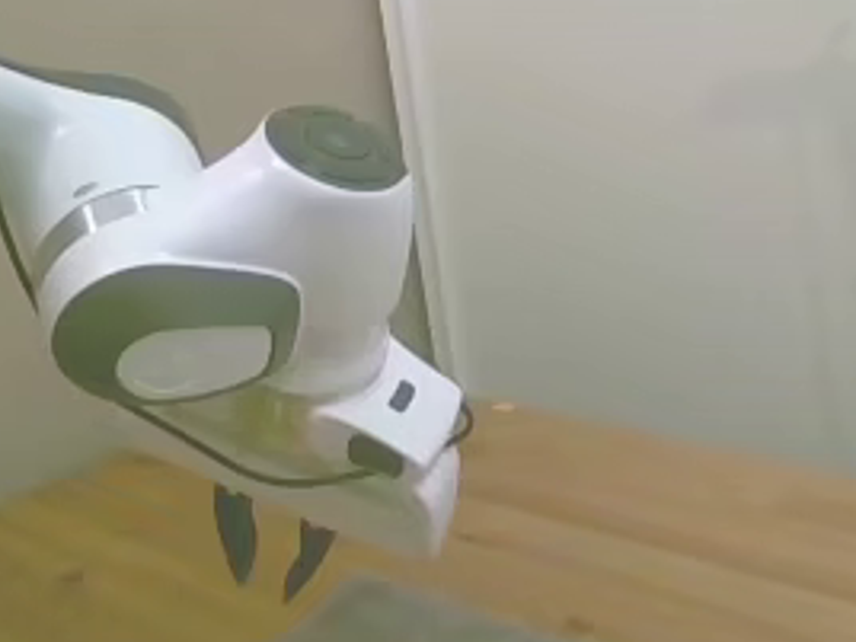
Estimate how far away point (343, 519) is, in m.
0.71
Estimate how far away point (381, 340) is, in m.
0.65
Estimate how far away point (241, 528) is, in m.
0.76
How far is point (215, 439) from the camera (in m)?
0.71
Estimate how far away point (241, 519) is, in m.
0.75
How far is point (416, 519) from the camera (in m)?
0.69
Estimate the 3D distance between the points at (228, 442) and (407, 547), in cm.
11.7
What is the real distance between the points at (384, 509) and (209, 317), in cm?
19.9
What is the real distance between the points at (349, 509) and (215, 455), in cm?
8.3
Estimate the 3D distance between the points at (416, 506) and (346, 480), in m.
0.04
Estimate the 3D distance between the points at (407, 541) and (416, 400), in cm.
9.0
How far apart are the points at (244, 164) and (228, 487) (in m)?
0.25
